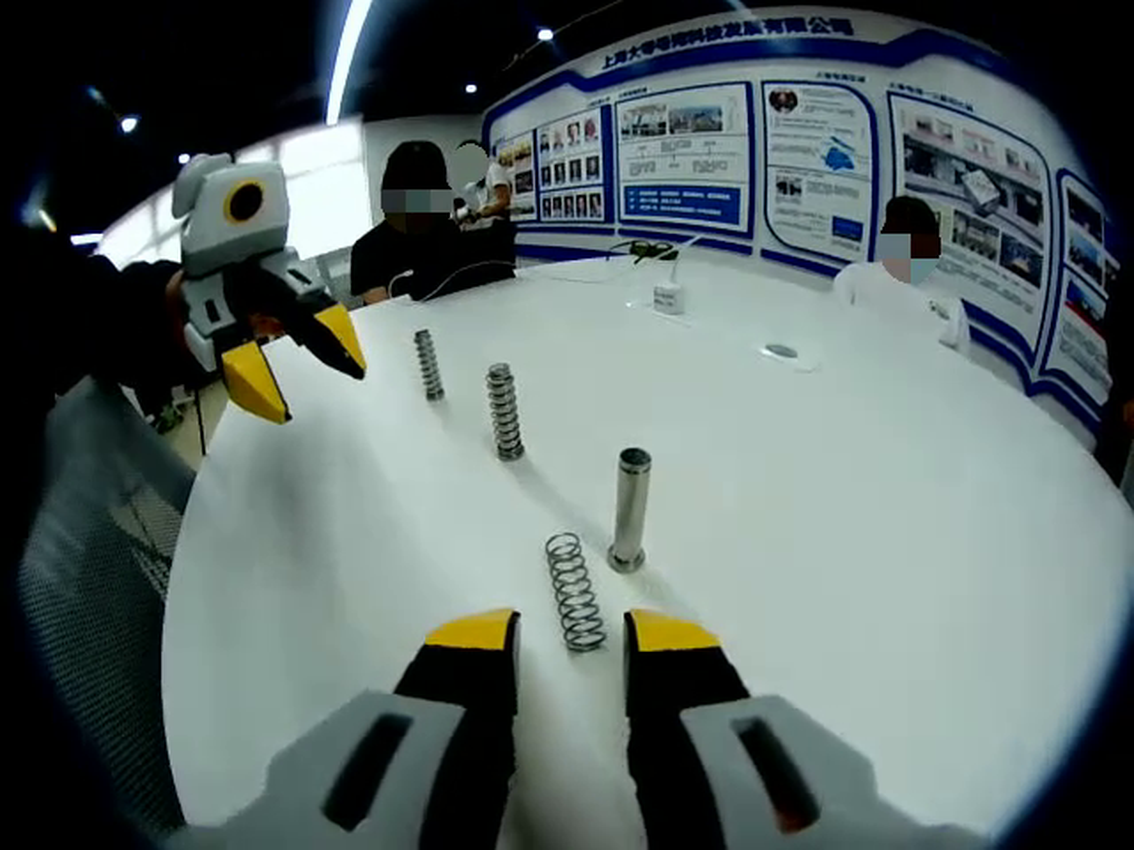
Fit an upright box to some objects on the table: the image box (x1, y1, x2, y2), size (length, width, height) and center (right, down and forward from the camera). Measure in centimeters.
- metal pin: [608, 448, 652, 574]; [1.2, 1.1, 5.7]; [2.4, 3.6, 13.9] cm

